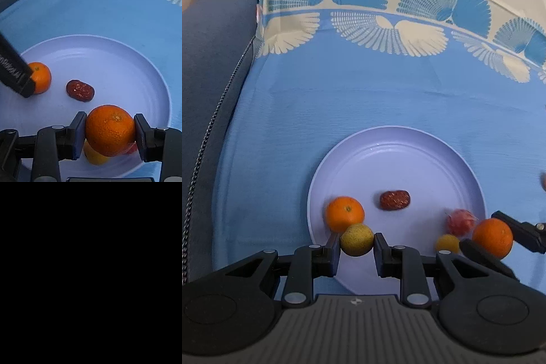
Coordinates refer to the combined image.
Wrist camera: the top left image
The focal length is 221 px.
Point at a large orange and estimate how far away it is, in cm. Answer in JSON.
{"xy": [109, 129], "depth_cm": 12.3}
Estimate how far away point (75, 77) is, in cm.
28.1
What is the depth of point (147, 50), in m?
0.342
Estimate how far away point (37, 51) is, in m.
0.286
